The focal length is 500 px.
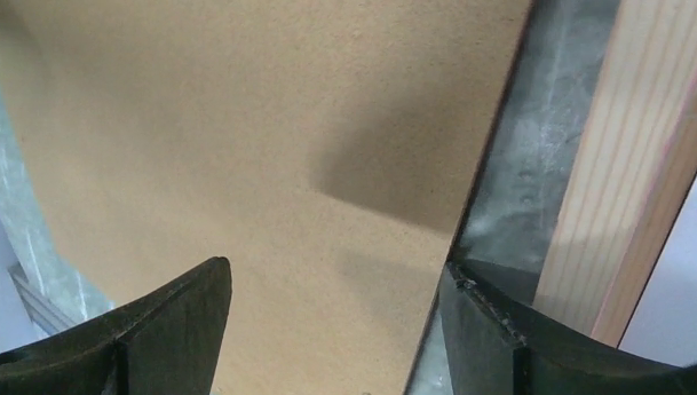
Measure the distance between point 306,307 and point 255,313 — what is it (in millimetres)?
41

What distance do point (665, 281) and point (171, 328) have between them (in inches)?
4.40

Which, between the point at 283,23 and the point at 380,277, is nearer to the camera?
the point at 283,23

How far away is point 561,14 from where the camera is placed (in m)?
0.104

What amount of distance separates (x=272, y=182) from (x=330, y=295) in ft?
0.164

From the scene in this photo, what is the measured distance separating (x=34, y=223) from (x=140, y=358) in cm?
39.3

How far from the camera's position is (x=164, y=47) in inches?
7.60

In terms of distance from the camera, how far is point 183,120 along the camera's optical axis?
0.207m

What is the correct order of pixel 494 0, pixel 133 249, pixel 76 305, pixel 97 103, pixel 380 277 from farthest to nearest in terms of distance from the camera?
pixel 76 305 > pixel 133 249 > pixel 97 103 > pixel 380 277 > pixel 494 0

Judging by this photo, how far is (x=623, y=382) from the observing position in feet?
0.155

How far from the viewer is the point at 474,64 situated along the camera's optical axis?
121mm

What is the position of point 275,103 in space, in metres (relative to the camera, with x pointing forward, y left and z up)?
(0.168, 0.025, 0.032)

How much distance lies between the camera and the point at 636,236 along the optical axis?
10.8 cm

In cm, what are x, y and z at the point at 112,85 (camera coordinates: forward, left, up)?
(22.9, 10.8, 5.2)

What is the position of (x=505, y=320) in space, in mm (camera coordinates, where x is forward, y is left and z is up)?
(92, -29, -23)

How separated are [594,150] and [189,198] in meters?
0.179

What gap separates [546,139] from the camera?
118 millimetres

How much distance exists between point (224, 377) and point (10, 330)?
396 millimetres

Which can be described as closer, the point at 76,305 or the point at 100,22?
the point at 100,22

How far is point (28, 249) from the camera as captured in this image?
45.9cm

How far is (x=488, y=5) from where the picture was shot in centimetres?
11.3

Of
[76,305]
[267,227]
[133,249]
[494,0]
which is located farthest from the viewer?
[76,305]

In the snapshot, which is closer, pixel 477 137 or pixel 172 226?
pixel 477 137
